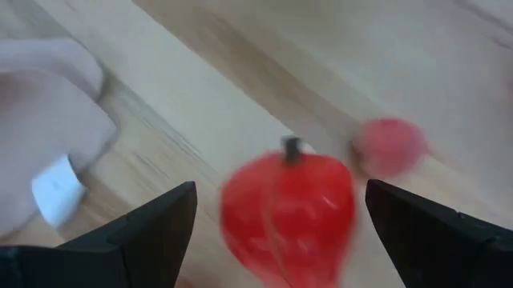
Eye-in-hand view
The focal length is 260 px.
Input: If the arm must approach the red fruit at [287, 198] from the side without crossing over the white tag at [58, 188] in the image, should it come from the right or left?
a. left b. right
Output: b. right
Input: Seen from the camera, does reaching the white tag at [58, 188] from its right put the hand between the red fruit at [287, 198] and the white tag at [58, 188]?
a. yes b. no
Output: a. yes
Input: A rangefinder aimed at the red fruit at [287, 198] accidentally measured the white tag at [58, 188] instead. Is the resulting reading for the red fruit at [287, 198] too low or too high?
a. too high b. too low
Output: a. too high
